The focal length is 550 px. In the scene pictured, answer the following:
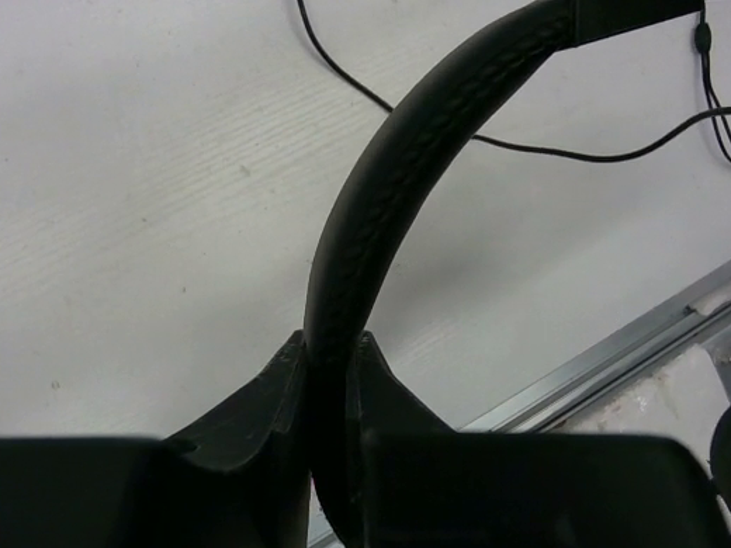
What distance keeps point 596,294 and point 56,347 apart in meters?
0.34

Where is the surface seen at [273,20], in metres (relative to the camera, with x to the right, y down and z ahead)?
(-0.054, -0.150, 0.324)

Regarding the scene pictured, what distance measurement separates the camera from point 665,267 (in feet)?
1.32

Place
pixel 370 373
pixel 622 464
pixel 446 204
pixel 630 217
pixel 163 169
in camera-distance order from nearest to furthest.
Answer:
pixel 622 464
pixel 370 373
pixel 163 169
pixel 446 204
pixel 630 217

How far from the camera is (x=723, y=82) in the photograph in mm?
414

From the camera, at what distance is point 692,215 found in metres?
0.41

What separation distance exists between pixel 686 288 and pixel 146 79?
39.5cm

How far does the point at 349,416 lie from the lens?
0.09 meters

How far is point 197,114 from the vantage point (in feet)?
1.03

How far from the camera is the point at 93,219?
11.77 inches

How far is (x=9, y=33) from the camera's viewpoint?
286 mm

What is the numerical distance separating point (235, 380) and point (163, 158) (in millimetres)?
134

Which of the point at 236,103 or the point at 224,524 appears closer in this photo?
the point at 224,524

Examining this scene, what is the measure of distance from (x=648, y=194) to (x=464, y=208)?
146 mm

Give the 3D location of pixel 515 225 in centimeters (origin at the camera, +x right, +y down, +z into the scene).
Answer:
(10.0, -3.2, 36.9)

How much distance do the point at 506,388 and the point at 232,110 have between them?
24.9cm

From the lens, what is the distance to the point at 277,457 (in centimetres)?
7.3

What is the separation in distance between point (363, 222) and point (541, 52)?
0.04 metres

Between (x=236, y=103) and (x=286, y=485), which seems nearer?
(x=286, y=485)

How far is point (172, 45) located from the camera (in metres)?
0.31

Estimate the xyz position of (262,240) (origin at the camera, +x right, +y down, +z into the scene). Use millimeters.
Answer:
(-61, -19, 324)

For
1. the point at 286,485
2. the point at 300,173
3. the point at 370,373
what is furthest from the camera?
the point at 300,173

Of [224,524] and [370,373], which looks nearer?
[224,524]
